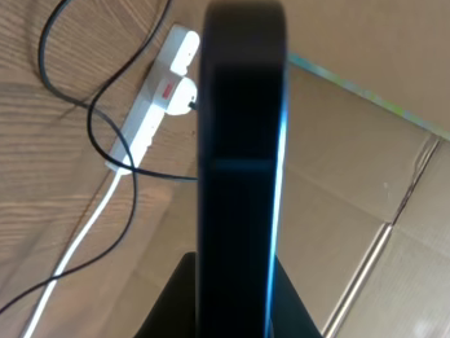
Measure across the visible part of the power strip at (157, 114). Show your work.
Actual size ≈ 19.3 cm
Opposite edges: (133, 165), (196, 34)
Apparent size = sqrt((196 - 133)^2 + (165 - 34)^2) = 145 px
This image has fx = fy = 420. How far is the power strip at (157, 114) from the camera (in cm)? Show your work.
Distance from the camera = focal length * actual size / apparent size = 420 * 19.3 / 145 = 55.9 cm
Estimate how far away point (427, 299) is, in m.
0.846
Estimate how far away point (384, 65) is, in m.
0.701
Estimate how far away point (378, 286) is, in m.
0.864
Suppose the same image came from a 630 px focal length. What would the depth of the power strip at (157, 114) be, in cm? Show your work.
Distance from the camera = focal length * actual size / apparent size = 630 * 19.3 / 145 = 83.9 cm
